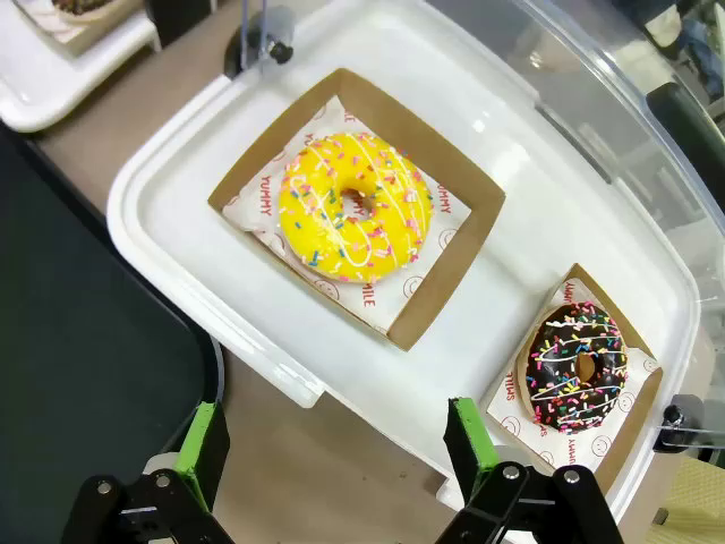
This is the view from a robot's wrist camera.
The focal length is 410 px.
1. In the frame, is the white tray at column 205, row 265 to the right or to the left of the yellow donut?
left
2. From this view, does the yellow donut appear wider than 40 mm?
Yes
